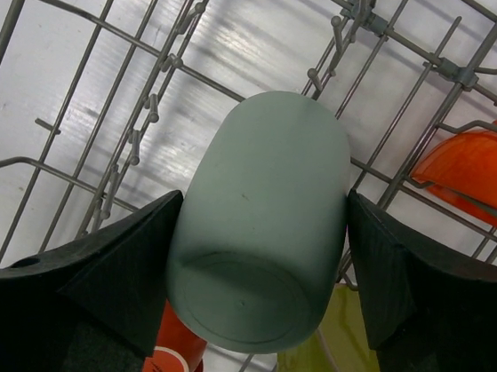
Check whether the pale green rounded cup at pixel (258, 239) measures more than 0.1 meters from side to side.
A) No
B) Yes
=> A) No
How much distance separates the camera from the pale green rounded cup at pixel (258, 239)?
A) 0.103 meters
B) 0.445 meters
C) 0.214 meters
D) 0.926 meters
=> A) 0.103 meters
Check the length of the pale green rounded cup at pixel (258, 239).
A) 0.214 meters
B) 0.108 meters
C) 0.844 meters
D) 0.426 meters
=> B) 0.108 meters
